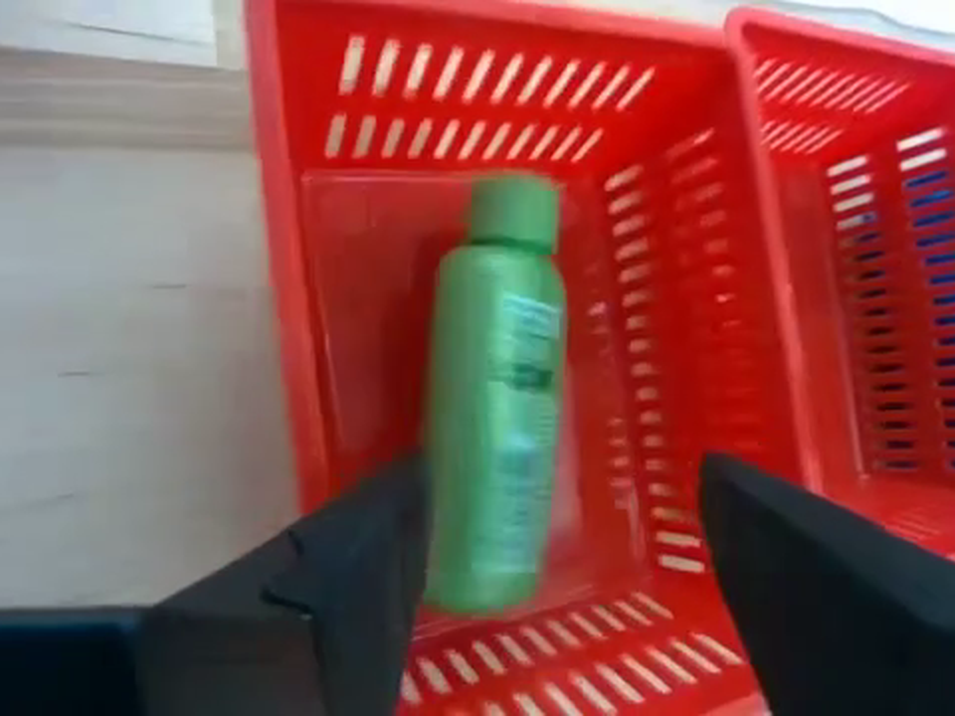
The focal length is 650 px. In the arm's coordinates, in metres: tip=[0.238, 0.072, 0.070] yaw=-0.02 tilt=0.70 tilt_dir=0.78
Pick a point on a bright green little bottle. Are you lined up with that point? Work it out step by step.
Bright green little bottle: at (498, 388)
Spot straight below the gripper: (474, 472)
Offset right in the image ≈ 0.005 m
Offset up in the image ≈ 0.018 m
Image right, in the arm's axes = (cos(yaw), sin(yaw)) = (cos(-0.02), sin(-0.02)) = (1.000, -0.020)
Image up, in the arm's axes = (-sin(yaw), cos(yaw)) = (0.020, 1.000)
Move = offset right × image right + offset up × image up = 0.005 × (1.000, -0.020) + 0.018 × (0.020, 1.000) = (0.005, 0.018) m
Goal = tip + move = (0.238, 0.072) + (0.005, 0.018) = (0.243, 0.090) m
Length of the move = √(0.005² + 0.018²) = 0.019 m
Lined up (within 0.02 m)? 0.019 < 0.02, so yes
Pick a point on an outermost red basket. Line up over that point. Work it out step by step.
Outermost red basket: at (665, 259)
Spot straight below the gripper: (474, 472)
Offset right in the image ≈ 0.061 m
Offset up in the image ≈ 0.057 m
Image right, in the arm's axes = (cos(yaw), sin(yaw)) = (cos(-0.02), sin(-0.02)) = (1.000, -0.020)
Image up, in the arm's axes = (-sin(yaw), cos(yaw)) = (0.020, 1.000)
Move = offset right × image right + offset up × image up = 0.061 × (1.000, -0.020) + 0.057 × (0.020, 1.000) = (0.062, 0.056) m
Goal = tip + move = (0.238, 0.072) + (0.062, 0.056) = (0.300, 0.128) m
Length of the move = √(0.062² + 0.056²) = 0.084 m
Lined up to begin with (within 0.02 m)? 0.084 ≥ 0.02, so no
